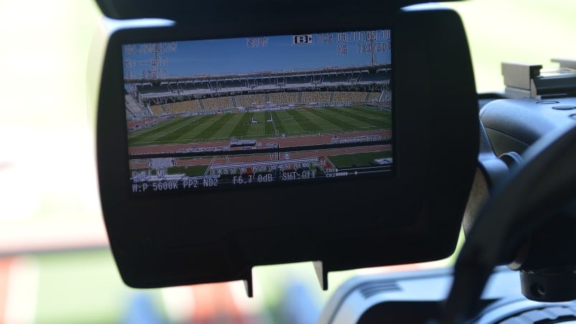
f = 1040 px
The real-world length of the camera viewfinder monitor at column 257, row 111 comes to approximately seventy-six millimetres.
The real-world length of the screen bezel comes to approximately one hundred thirteen millimetres.
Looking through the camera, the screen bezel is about three hundred fourteen millimetres away.
